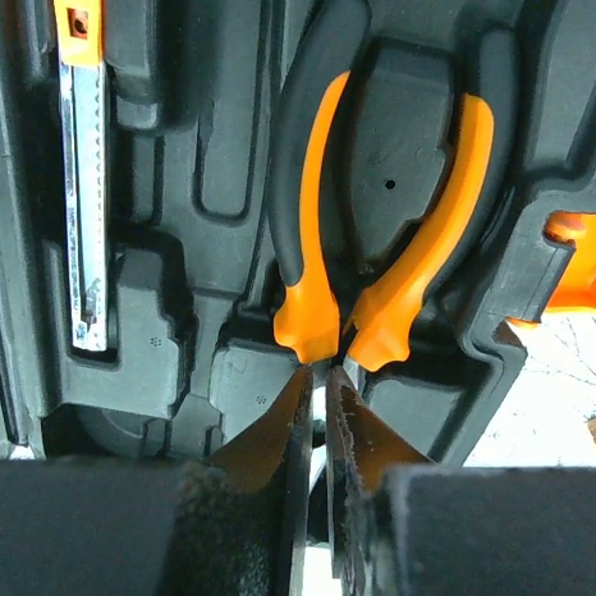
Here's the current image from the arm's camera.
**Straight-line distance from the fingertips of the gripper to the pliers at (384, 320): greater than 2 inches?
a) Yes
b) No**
b

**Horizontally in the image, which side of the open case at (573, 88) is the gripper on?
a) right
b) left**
b

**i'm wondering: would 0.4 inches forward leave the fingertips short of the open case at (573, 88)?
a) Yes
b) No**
a

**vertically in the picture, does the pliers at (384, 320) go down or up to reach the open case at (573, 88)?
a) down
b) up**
b

